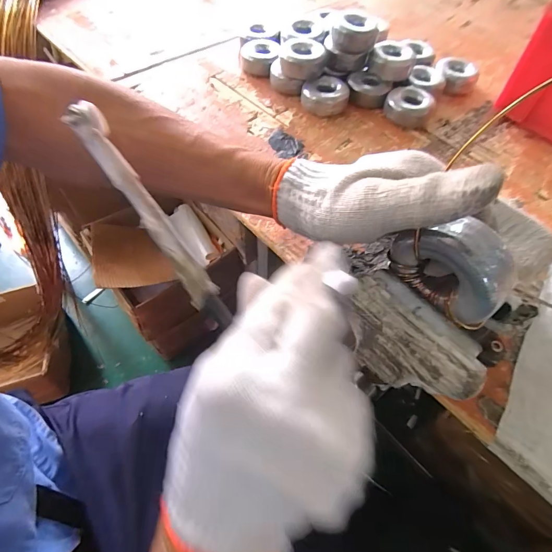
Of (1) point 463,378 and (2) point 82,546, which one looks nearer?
(1) point 463,378

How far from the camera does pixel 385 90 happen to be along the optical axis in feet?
1.80

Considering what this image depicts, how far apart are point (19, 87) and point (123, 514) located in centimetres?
39.7

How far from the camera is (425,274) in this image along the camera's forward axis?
0.24m

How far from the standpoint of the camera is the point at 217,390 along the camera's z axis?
15.2 centimetres

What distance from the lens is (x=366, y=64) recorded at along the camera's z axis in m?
0.57

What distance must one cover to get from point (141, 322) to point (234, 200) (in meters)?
0.71

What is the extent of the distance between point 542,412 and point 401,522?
0.76 meters

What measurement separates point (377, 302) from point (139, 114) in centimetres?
21.8

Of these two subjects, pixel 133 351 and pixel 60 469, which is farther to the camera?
pixel 133 351

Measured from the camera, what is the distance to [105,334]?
1.18 metres

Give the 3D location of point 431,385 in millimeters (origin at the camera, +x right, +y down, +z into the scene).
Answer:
(100, 71, 229)

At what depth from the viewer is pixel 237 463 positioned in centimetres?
15.4

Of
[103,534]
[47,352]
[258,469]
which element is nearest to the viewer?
[258,469]

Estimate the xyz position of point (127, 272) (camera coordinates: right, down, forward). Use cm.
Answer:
(-36.3, -0.8, 86.4)

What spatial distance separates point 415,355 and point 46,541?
41.4 centimetres

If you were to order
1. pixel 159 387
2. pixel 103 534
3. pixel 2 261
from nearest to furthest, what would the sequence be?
pixel 103 534, pixel 159 387, pixel 2 261

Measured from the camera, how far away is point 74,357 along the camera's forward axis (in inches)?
44.50

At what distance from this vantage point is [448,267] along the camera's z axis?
8.91 inches

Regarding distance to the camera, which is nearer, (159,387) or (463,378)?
(463,378)

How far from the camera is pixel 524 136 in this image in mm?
539

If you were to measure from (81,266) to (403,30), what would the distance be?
4.040 feet

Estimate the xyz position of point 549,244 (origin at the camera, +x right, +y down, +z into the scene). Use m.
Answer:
(0.222, -0.025, 0.287)
